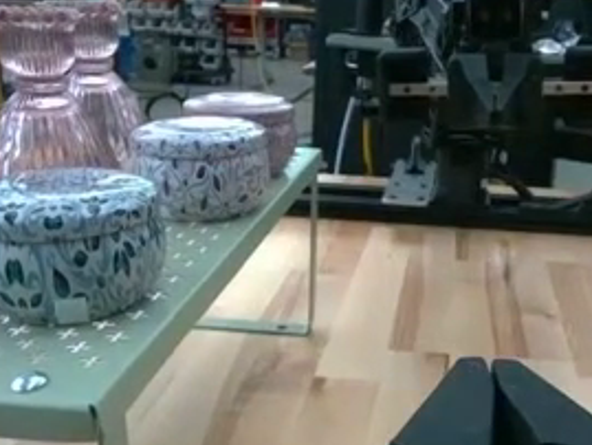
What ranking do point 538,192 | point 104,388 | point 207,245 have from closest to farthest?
point 104,388, point 207,245, point 538,192

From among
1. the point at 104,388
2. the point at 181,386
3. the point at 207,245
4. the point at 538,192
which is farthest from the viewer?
the point at 538,192

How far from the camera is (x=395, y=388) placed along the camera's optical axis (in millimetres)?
418

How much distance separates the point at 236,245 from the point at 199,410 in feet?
0.48

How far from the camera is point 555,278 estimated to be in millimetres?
553

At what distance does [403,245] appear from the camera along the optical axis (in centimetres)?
62.4

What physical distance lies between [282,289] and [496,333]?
16.6cm

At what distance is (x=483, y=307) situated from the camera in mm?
512

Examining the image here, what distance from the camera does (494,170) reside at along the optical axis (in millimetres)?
685

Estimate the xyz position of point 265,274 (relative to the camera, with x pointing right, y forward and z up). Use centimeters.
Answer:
(-2.2, 57.6, -4.1)

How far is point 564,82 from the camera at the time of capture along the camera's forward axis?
1.757 feet

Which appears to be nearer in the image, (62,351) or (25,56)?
(62,351)

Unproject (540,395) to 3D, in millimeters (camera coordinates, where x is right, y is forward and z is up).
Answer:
(31, 86, -22)

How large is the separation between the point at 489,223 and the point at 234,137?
0.40 meters

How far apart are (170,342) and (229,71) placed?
3.27 metres

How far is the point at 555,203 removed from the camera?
0.65 meters

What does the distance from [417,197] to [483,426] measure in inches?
24.28

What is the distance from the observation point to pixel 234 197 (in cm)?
33.2

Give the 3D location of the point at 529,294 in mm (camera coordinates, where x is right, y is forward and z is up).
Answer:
(180, 529, -55)

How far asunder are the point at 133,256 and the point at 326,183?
0.50 m

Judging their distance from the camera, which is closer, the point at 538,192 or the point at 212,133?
the point at 212,133

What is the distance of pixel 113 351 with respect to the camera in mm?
227

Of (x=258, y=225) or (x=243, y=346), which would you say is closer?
(x=258, y=225)
